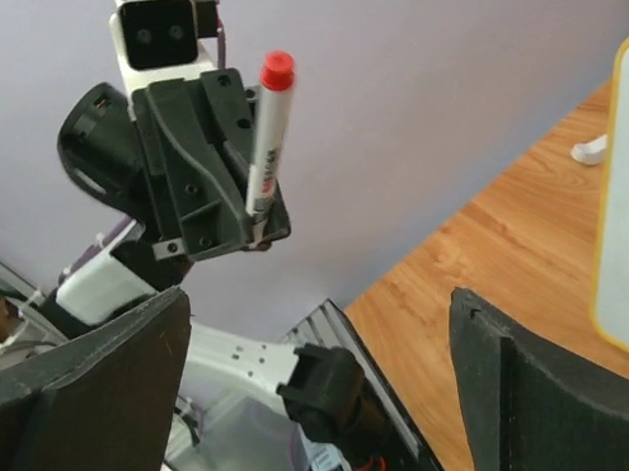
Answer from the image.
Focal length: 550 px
Prompt: For this image, determine the depth of the spot at <55, 395>. (in m) Use a full sentence.
Response: The camera sees the spot at <55, 395> at a depth of 0.081 meters.

Prompt: How far away from the viewer does the spot at <535, 55> sit, in m? Use a full sentence.
Response: The depth of the spot at <535, 55> is 0.852 meters.

Prompt: What's the depth to the spot at <155, 301>, in m? Use a full sentence.
Response: From the viewpoint of this photo, the spot at <155, 301> is 0.133 meters away.

Prompt: Say the depth of the spot at <567, 357>. (in m) Use a full sentence.
Response: The camera sees the spot at <567, 357> at a depth of 0.094 meters.

Prompt: How far off is the spot at <421, 399> from the spot at <567, 357>, in m? Use a full sentence.
Response: The Euclidean distance from the spot at <567, 357> to the spot at <421, 399> measures 0.580 meters.

Prompt: Please compare the spot at <418, 9> and the spot at <421, 399> and say which is nearer to the camera. Use a full sentence.
Response: In this photo, of the spot at <418, 9> and the spot at <421, 399>, the one closer to the camera is the spot at <421, 399>.

Prompt: Please determine how far apart the spot at <229, 462> and the spot at <535, 55> are. (in m) Reply in plain English.
Response: Straight-line distance, the spot at <229, 462> to the spot at <535, 55>: 0.781 meters.

